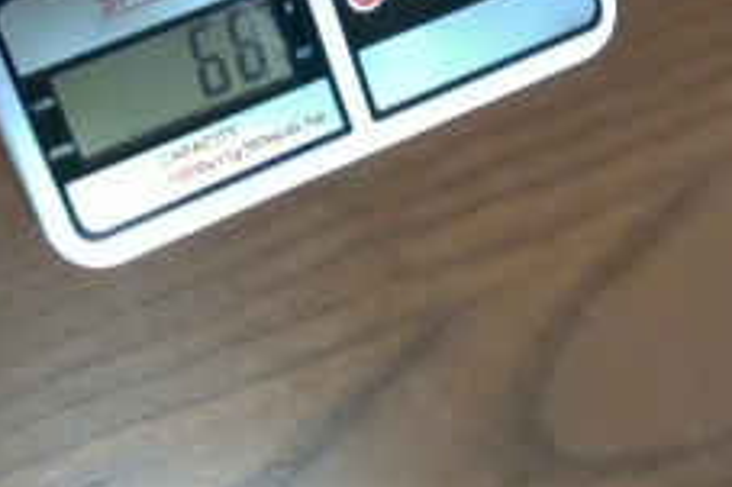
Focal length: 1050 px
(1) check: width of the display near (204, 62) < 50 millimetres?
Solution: Yes.
